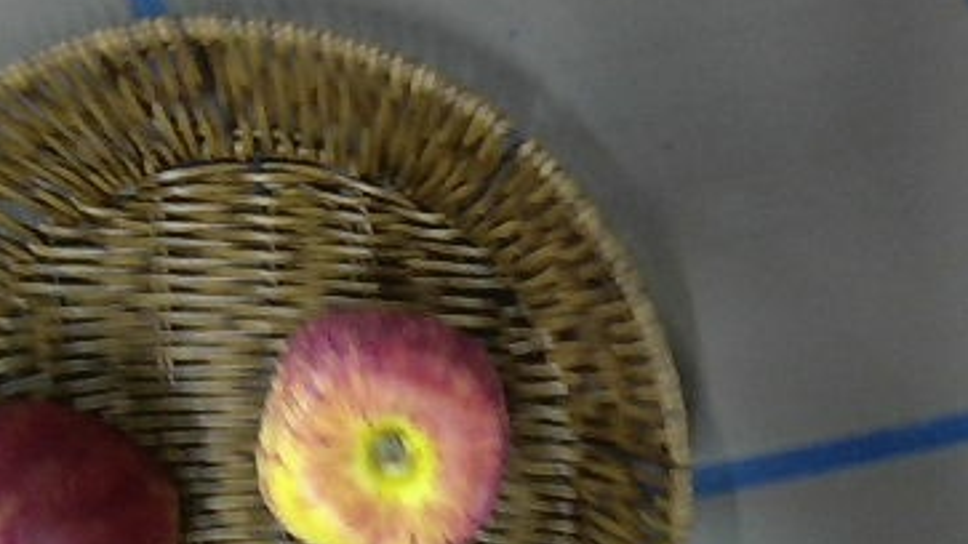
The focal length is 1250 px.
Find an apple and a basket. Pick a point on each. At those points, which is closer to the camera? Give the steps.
Apple: pixel (385, 433), depth ≈ 32.7 cm
Basket: pixel (105, 236), depth ≈ 37.4 cm
Comparison: 32.7 < 37.4
Closer: apple
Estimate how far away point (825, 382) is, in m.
0.390
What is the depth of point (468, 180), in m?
0.355
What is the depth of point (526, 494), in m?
0.395
